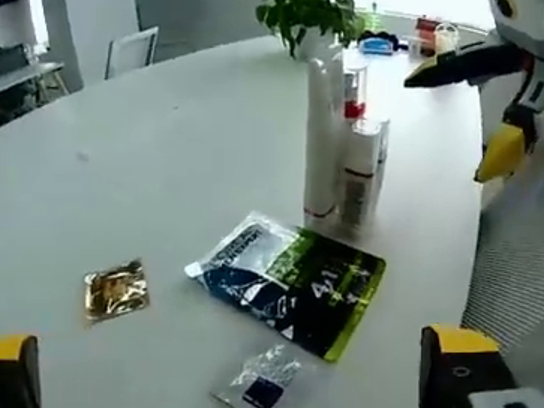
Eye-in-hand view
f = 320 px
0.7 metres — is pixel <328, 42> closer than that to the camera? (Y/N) N.
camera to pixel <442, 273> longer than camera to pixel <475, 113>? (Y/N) N.
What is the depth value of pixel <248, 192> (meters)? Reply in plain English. 0.395 metres, roughly.
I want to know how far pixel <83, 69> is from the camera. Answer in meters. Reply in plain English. Depth: 2.183 metres.
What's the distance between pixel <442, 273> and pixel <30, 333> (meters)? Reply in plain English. 0.403 metres
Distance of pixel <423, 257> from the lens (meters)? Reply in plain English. It's roughly 0.301 metres from the lens.
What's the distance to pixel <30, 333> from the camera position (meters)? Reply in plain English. Its depth is about 0.215 metres.
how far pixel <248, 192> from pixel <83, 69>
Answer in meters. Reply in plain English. 2.632 metres or so.
